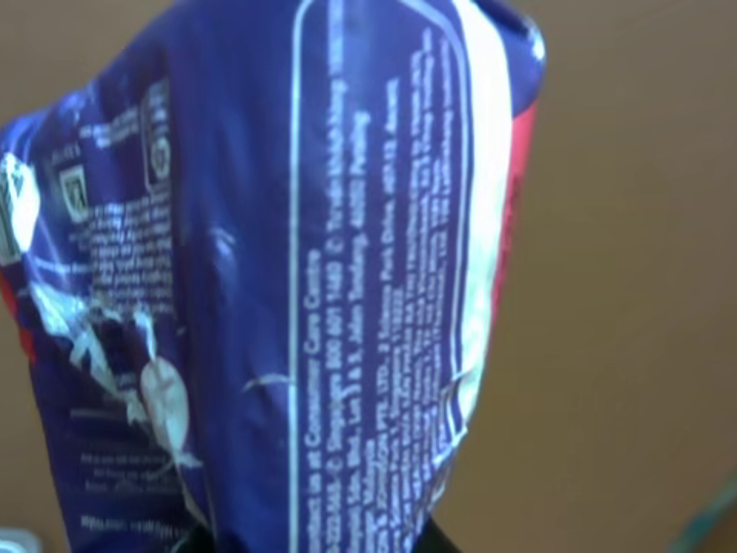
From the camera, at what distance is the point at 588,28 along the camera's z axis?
35.7 cm

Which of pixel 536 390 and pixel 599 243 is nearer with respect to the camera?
pixel 599 243

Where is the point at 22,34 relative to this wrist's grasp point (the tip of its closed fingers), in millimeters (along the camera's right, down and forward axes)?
(-214, -192, 204)

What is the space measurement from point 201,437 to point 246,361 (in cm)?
1.3

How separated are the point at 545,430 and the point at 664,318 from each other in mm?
146

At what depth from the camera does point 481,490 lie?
1.688ft

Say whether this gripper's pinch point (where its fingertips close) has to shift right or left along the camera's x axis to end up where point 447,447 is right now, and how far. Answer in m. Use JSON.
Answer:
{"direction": "right", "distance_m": 0.021}

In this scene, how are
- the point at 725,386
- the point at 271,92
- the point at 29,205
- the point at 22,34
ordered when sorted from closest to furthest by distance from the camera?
the point at 271,92
the point at 29,205
the point at 22,34
the point at 725,386

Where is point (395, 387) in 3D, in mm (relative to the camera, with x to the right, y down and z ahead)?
(3, 15, 66)

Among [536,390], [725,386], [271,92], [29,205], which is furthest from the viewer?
[725,386]

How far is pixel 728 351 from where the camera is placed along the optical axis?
493mm

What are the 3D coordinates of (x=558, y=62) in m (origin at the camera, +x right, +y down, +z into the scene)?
(0.131, -0.149, 0.360)

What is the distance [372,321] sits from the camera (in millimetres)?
64

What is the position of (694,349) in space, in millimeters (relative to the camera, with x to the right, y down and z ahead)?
(295, 66, 485)

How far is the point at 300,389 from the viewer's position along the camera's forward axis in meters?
0.063

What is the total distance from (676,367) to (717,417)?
0.088m

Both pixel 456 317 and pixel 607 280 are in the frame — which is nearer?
pixel 456 317

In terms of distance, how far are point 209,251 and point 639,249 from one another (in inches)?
17.31

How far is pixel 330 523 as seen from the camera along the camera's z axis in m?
0.063

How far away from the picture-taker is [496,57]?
0.067 m

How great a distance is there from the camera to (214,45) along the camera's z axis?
0.206ft

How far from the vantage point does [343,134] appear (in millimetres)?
60

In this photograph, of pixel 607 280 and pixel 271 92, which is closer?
pixel 271 92

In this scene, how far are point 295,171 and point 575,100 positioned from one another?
36.6 centimetres

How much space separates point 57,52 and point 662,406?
1.938ft

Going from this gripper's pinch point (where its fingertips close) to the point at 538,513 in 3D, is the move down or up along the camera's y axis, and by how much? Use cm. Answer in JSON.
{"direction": "down", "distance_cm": 21.4}

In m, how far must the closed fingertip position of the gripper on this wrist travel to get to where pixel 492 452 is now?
0.442
